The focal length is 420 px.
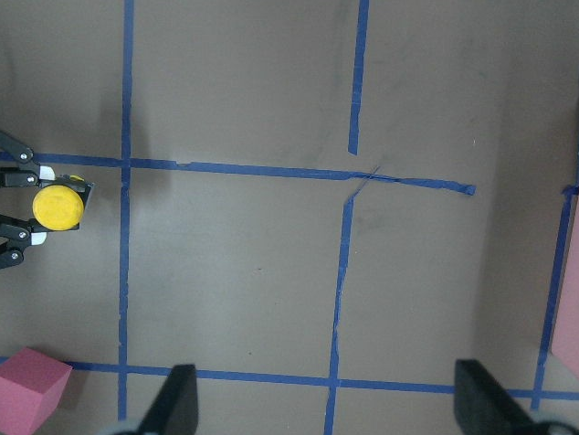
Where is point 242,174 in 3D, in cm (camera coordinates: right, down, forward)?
(-5.1, -4.7, 45.7)

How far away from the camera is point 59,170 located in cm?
45.8

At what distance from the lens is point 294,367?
48.8cm

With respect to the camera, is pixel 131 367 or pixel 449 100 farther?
pixel 131 367

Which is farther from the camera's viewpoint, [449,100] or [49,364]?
[49,364]

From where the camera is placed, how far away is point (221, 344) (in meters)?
0.48

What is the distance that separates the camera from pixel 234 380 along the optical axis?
49.1 centimetres

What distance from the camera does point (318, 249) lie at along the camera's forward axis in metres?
0.47

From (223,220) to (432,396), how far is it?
31.6 centimetres

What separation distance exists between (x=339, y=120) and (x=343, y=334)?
239 millimetres

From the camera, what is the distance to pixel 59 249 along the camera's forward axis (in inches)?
18.54

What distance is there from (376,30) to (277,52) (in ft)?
0.34

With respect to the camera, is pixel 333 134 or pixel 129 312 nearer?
pixel 333 134

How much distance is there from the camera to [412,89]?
0.44 meters

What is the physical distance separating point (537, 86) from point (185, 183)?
386 mm

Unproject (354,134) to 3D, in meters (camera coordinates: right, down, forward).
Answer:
(0.069, -0.088, 0.451)

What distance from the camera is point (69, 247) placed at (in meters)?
0.47

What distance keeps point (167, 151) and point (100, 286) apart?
17.1 cm

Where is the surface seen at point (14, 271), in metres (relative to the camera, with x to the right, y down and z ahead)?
(-0.309, 0.061, 0.475)

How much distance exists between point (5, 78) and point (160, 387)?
0.38 metres

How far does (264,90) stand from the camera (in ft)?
1.46
